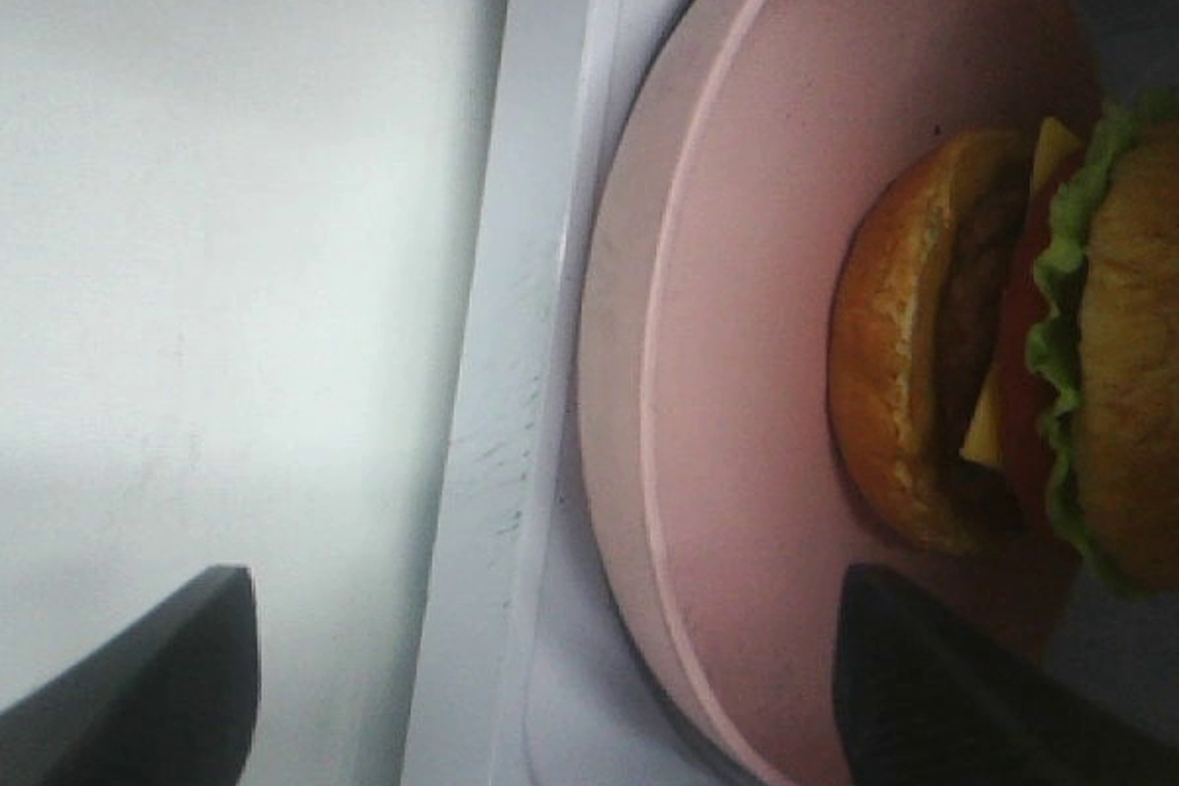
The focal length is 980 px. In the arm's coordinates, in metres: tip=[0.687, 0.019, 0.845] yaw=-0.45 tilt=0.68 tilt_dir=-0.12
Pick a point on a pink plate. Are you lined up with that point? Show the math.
Pink plate: pixel (822, 61)
Where the gripper would land if lowered vertically: (232, 465)
Error right in the image ≈ 0.136 m
Error up in the image ≈ 0.088 m
Image right, in the arm's axes = (cos(yaw), sin(yaw)) = (cos(-0.45), sin(-0.45)) = (0.900, -0.435)
Image up, in the arm's axes = (-sin(yaw), cos(yaw)) = (0.435, 0.900)
Move = error right · image right + error up · image up = 0.136 · (0.900, -0.435) + 0.088 · (0.435, 0.900) = (0.161, 0.020) m
Target = tip + move = (0.687, 0.019) + (0.161, 0.020) = (0.848, 0.039) m
Length of the move = √(0.161² + 0.020²) = 0.162 m
Lined up (within 0.02 m)? 0.162 ≥ 0.02, so no
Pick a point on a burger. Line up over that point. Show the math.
Burger: pixel (1007, 317)
Where the gripper would land if lowered vertically: (232, 465)
Error right in the image ≈ 0.144 m
Error up in the image ≈ 0.030 m
Image right, in the arm's axes = (cos(yaw), sin(yaw)) = (cos(-0.45), sin(-0.45)) = (0.900, -0.435)
Image up, in the arm's axes = (-sin(yaw), cos(yaw)) = (0.435, 0.900)
Move = error right · image right + error up · image up = 0.144 · (0.900, -0.435) + 0.030 · (0.435, 0.900) = (0.143, -0.036) m
Target = tip + move = (0.687, 0.019) + (0.143, -0.036) = (0.830, -0.017) m
Length of the move = √(0.143² + (-0.036)²) = 0.147 m
Lined up already (within 0.02 m)? 0.147 ≥ 0.02, so no
